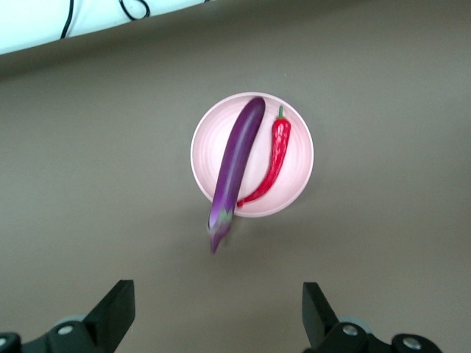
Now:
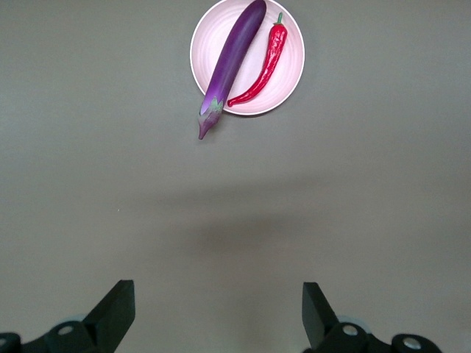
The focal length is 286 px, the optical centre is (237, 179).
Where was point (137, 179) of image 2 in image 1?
[149, 294]
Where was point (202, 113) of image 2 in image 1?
[212, 226]
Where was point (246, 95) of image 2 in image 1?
[256, 193]
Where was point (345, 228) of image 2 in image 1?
[388, 321]
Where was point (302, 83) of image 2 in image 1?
[315, 171]
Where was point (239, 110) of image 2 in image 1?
[251, 210]
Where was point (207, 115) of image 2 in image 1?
[217, 228]
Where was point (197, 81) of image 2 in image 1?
[202, 187]
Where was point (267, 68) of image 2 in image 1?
[274, 164]
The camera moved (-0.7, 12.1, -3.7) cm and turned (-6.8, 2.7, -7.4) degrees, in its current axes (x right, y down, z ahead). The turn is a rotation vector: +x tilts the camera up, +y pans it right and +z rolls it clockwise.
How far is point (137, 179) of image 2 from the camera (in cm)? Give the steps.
Same point in image 1: (149, 294)
Lens distortion: small
Corrected for the turn = (149, 294) rotated by (6.8, -2.7, 7.4) degrees = (126, 245)
Parallax in y = 245 - 179 = 66 px
Pixels from centre = 245 - 179 = 66 px
Depth = (focal length * move down - pixels from centre * move ahead) / parallax = (286 * 12.1 - 66 * (-3.7)) / 66 = (3460.6 - (-244.2)) / 66 = 3704.8 / 66 = 56.1 cm
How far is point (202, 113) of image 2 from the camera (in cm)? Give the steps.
Same point in image 1: (212, 226)
Lens distortion: small
Corrected for the turn = (212, 226) rotated by (6.8, -2.7, 7.4) degrees = (195, 187)
Parallax in y = 187 - 113 = 74 px
Pixels from centre = 187 - 179 = 8 px
Depth = (focal length * move down - pixels from centre * move ahead) / parallax = (286 * 12.1 - 8 * (-3.7)) / 74 = (3460.6 - (-29.6)) / 74 = 3490.2 / 74 = 47.2 cm
